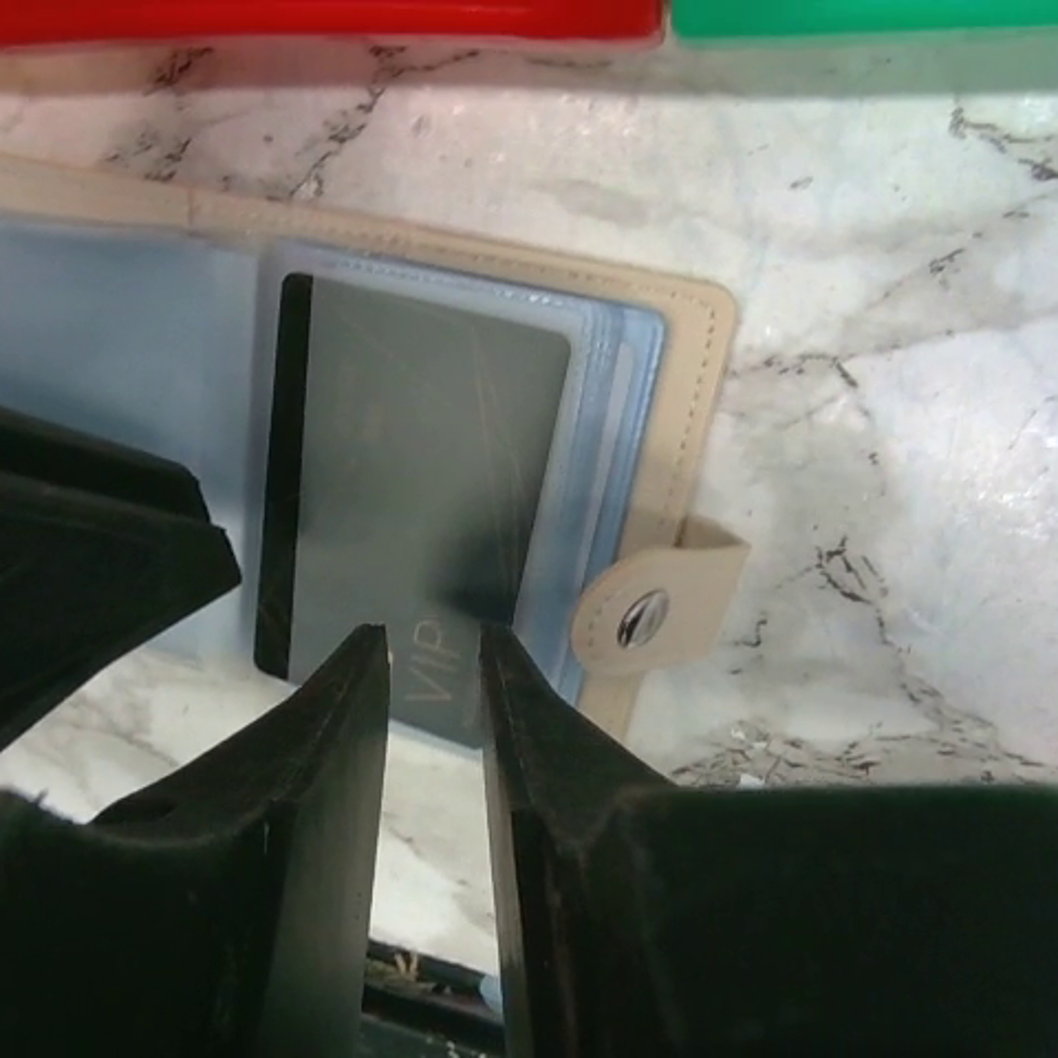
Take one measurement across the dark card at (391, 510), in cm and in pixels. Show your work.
Real span ≈ 5.4 cm
Opposite edges: (267, 483), (530, 541)
Apparent span = √((530 − 267)² + (541 − 483)²) = 269 px
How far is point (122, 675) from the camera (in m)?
0.218
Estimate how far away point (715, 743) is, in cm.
17.4
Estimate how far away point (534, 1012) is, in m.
0.066
